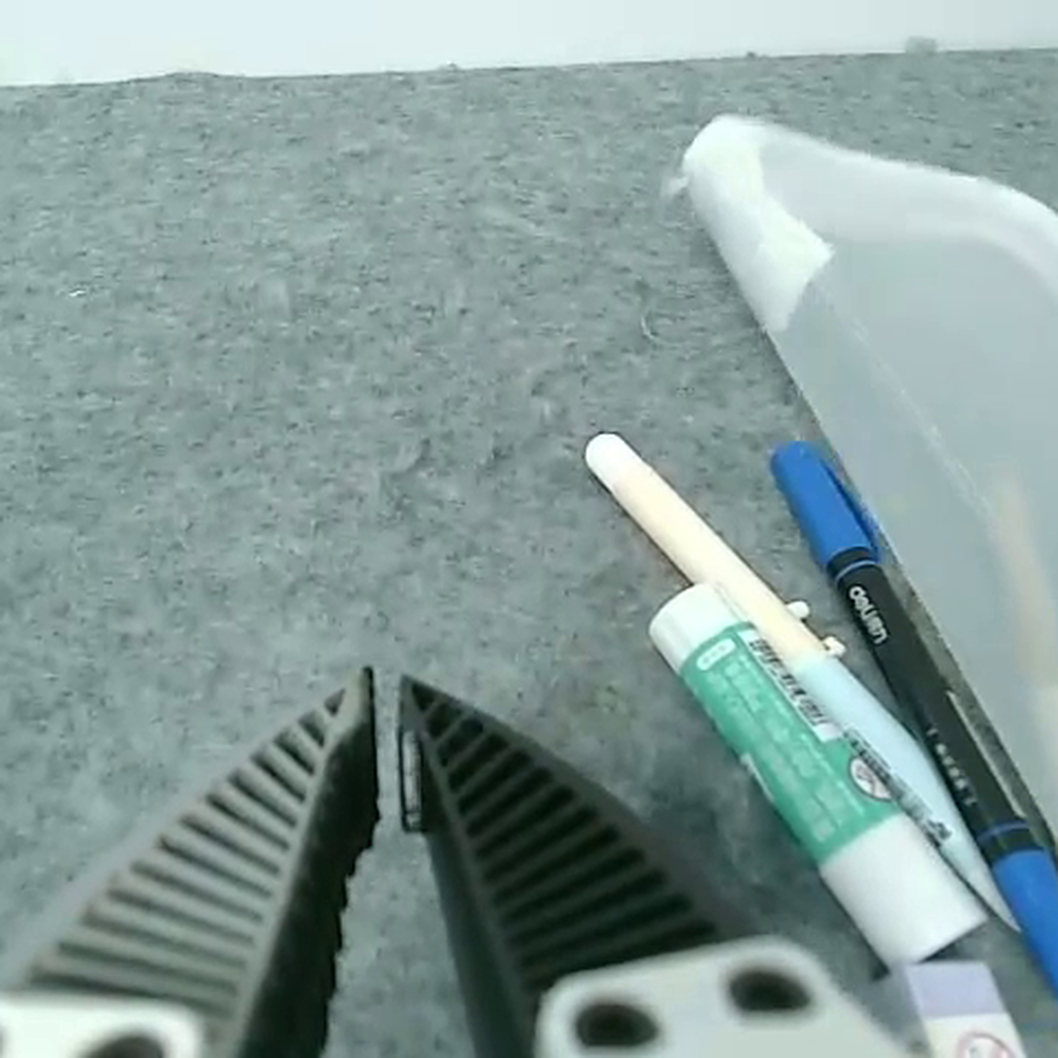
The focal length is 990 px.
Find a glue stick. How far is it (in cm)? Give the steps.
Position in the image: (887, 876)
Edges: (670, 600), (942, 947)
Apparent span = √((942 - 670)² + (947 - 600)²) = 441 px
Actual span ≈ 8.6 cm
Distance = focal length · actual span / apparent span = 990 · 8.6 / 441 = 19.3 cm
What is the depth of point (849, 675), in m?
0.22
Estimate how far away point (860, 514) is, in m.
0.26
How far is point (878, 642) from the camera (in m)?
0.23
